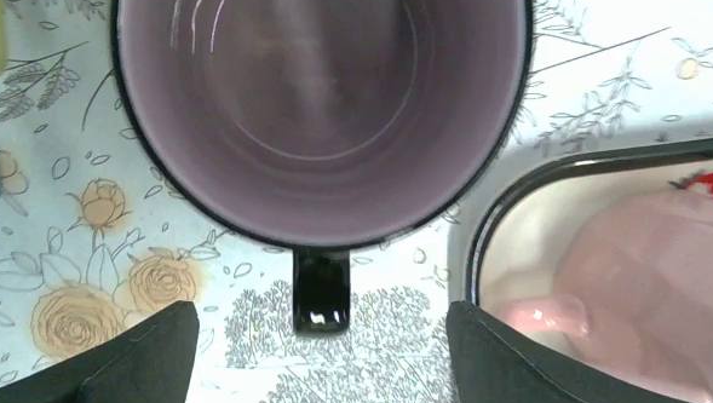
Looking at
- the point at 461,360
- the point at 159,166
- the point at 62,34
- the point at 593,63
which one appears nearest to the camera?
the point at 159,166

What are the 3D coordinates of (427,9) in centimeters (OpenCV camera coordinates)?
(2.2, -6.0, 16.9)

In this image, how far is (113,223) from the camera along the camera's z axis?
0.199 metres

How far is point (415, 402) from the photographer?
235 mm

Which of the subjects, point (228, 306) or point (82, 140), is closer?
point (82, 140)

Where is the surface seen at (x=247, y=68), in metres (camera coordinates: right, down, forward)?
(-0.039, -0.047, 0.188)

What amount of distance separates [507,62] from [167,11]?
73mm

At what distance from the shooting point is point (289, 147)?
0.196m

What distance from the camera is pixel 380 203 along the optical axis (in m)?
0.128

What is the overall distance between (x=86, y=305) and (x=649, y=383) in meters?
0.205

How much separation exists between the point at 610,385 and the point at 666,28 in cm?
17.1

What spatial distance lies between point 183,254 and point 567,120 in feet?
0.529

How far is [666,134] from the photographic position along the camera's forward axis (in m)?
0.216

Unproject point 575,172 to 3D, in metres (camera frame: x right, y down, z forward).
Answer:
(0.081, -0.010, 0.198)

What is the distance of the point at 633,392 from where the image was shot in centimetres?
8.1

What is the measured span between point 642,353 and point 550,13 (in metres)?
0.124

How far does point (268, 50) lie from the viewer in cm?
18.8

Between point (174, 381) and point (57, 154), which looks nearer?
point (174, 381)

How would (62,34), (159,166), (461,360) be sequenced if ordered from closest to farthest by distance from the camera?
(159,166) → (461,360) → (62,34)

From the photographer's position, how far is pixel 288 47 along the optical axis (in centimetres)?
18.9

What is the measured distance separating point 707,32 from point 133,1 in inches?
8.16

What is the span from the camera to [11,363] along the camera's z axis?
20.9 cm

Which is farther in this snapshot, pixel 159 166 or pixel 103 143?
pixel 103 143
